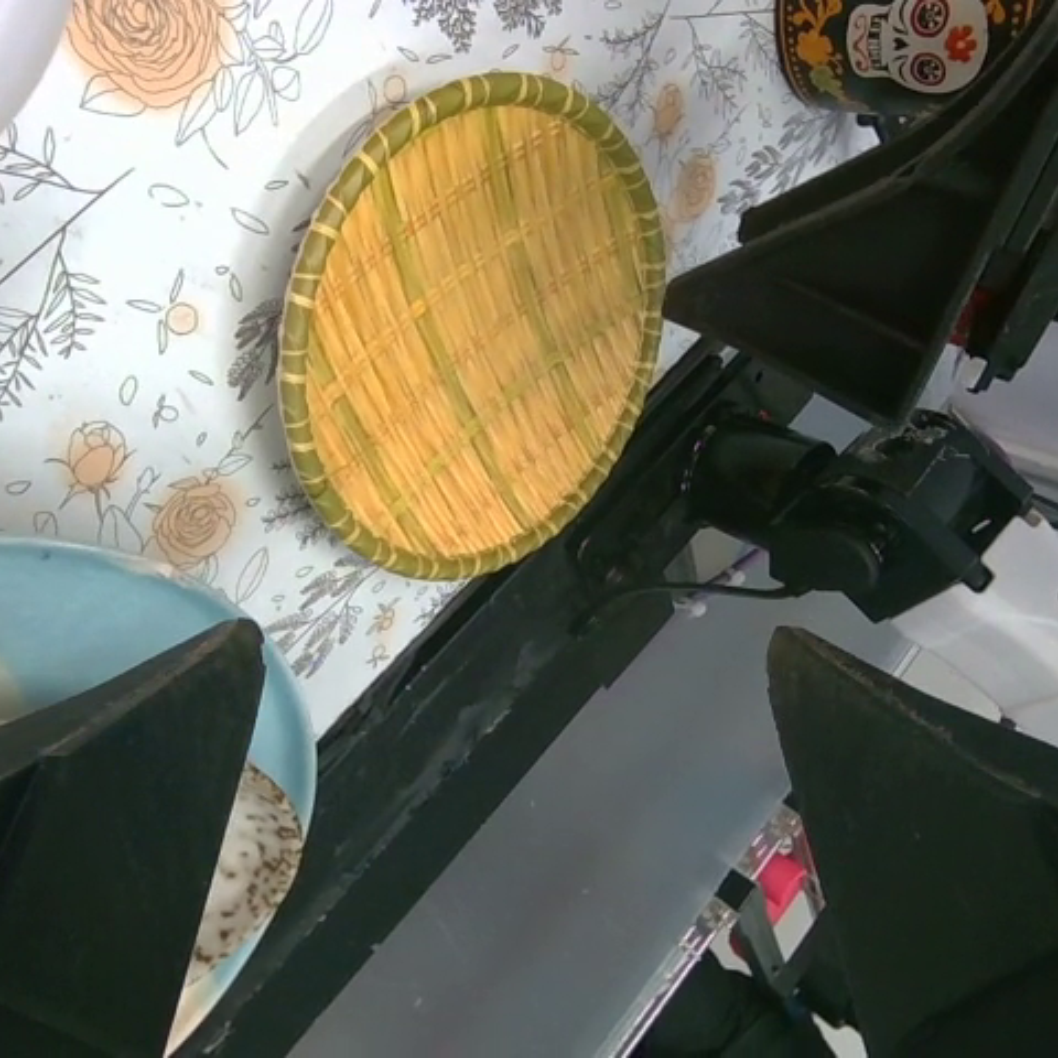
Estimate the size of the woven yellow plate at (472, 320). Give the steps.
Physical size ≈ 17.2 cm
Opposite edges: (448, 577), (494, 73)
Apparent size = sqrt((494 - 448)^2 + (577 - 73)^2) = 506 px
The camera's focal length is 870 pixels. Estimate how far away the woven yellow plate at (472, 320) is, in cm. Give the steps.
Distance = focal length * physical size / apparent size = 870 * 17.2 / 506 = 29.6 cm
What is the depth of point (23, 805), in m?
0.079
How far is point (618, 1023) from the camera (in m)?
0.720
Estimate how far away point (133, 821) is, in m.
0.102
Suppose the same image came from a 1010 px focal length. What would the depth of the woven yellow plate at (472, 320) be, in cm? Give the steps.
Distance = focal length * physical size / apparent size = 1010 * 17.2 / 506 = 34.3 cm
